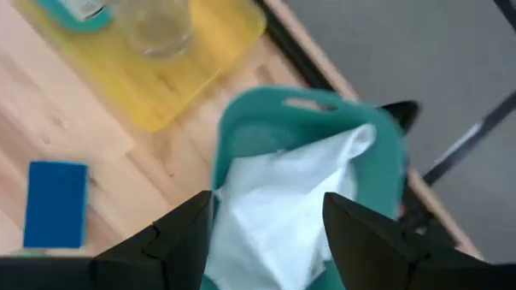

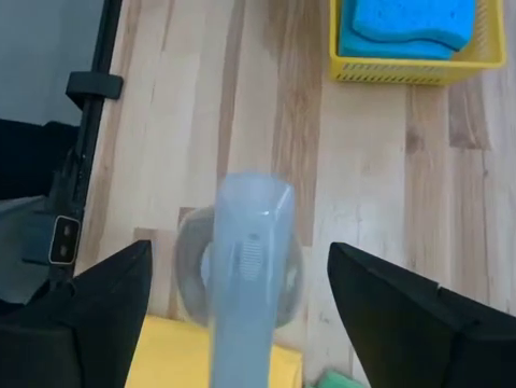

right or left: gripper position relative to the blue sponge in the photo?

left

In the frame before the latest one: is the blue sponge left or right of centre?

left

